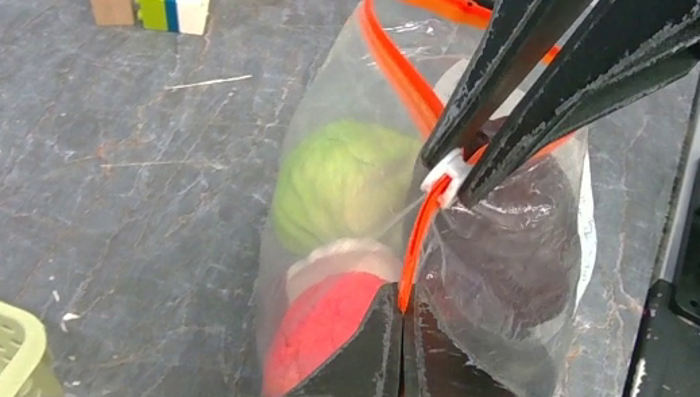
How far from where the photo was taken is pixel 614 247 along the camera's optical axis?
0.449m

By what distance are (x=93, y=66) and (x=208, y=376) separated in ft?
0.908

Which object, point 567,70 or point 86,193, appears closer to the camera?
point 567,70

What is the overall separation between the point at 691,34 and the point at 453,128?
0.202 feet

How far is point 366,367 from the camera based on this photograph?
9.1 centimetres

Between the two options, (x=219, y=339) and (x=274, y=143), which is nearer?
(x=219, y=339)

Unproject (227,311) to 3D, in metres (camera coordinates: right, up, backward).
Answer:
(-0.077, -0.072, -0.377)

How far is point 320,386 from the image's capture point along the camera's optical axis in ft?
0.275

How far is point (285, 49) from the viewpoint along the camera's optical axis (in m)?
0.534

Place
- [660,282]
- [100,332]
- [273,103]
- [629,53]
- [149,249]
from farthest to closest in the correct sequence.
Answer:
[273,103], [660,282], [149,249], [100,332], [629,53]

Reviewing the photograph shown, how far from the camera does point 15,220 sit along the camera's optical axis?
39.7 cm

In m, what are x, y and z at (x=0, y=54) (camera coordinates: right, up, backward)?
(-0.267, 0.110, -0.482)

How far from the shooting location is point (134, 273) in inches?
15.16

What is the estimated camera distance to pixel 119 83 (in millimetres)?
482

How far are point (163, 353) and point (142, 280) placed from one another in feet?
0.172

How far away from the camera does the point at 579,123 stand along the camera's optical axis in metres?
0.156

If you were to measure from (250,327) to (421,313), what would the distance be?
272 millimetres
